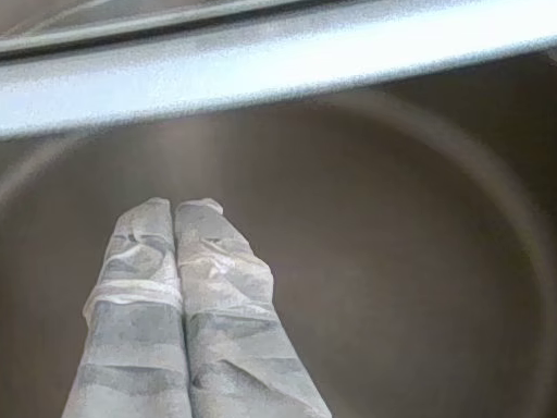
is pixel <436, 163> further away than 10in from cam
yes

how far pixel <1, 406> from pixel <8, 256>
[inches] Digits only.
3.4

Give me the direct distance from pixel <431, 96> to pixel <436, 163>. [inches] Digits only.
1.4

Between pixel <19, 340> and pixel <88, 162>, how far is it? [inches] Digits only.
4.4

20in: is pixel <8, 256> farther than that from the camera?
no

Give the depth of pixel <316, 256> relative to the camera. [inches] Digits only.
15.2

